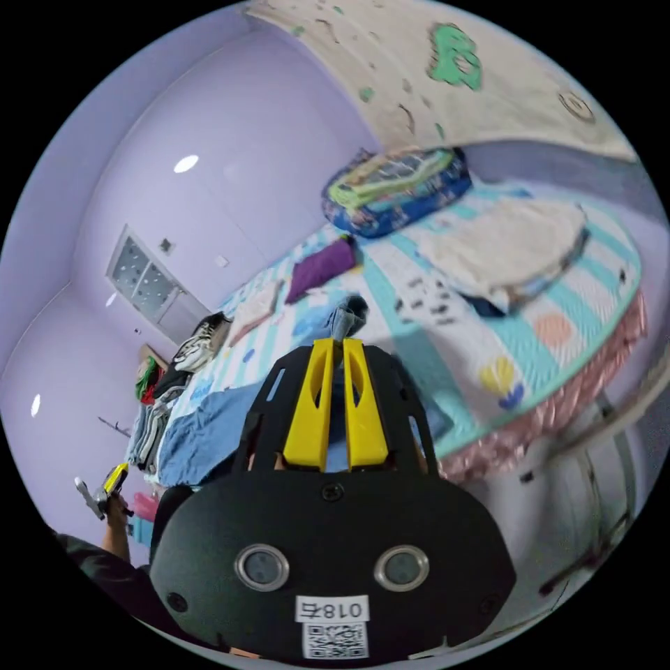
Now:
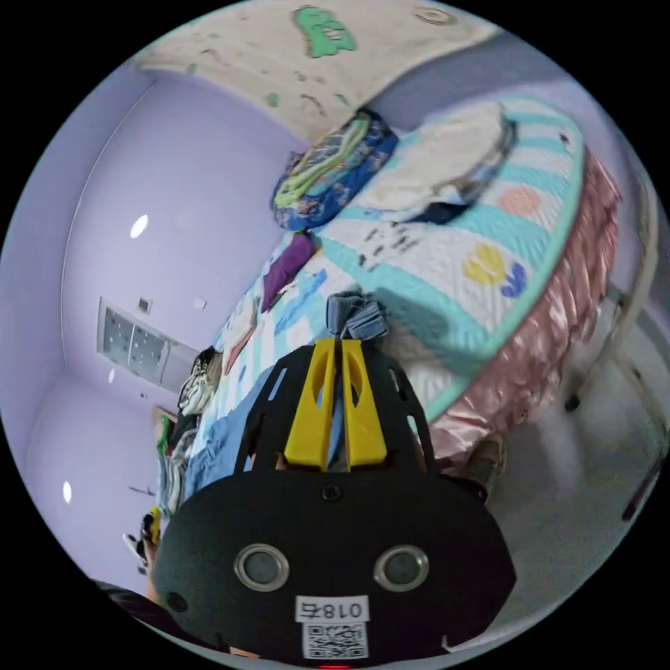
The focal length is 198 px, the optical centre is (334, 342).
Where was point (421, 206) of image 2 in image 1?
[472, 291]
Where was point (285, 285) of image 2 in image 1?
[315, 286]
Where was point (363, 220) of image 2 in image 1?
[411, 260]
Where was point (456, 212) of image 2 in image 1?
[497, 314]
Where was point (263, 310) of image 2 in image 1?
[286, 301]
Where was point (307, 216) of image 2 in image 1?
[359, 228]
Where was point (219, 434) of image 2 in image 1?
[212, 407]
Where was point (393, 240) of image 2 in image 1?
[433, 303]
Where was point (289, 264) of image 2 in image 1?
[326, 268]
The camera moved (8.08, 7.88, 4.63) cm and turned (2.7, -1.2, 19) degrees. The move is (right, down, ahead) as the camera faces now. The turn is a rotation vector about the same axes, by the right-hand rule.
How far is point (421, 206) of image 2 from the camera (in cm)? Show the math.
Same point in image 1: (472, 291)
Lens distortion: too large to triangulate
Depth by eye: about 30.3 cm
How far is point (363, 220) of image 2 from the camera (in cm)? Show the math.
Same point in image 1: (411, 260)
Lens distortion: too large to triangulate
Depth by eye: about 58.8 cm
